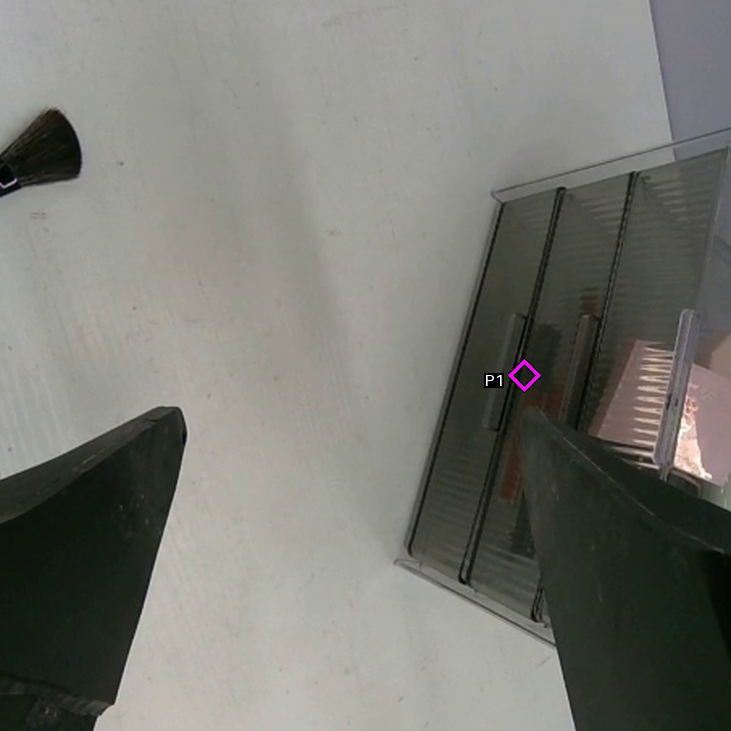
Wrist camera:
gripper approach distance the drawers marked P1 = 13.4 cm
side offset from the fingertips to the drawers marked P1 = right by 8.8 cm
